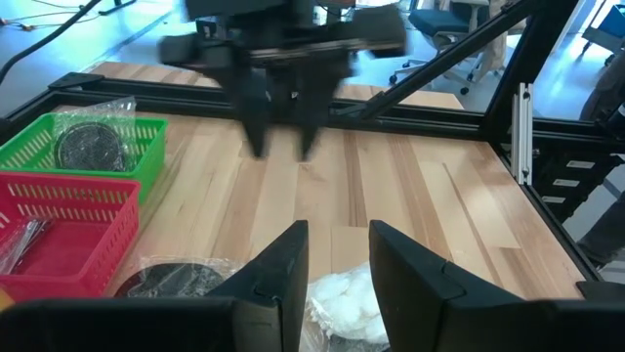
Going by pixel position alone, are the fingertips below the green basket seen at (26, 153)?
yes
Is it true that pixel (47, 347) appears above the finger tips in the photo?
no
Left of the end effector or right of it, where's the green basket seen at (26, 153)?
left
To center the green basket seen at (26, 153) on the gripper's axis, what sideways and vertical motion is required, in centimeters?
left: 34, down: 4
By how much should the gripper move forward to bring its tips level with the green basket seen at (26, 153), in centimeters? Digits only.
25
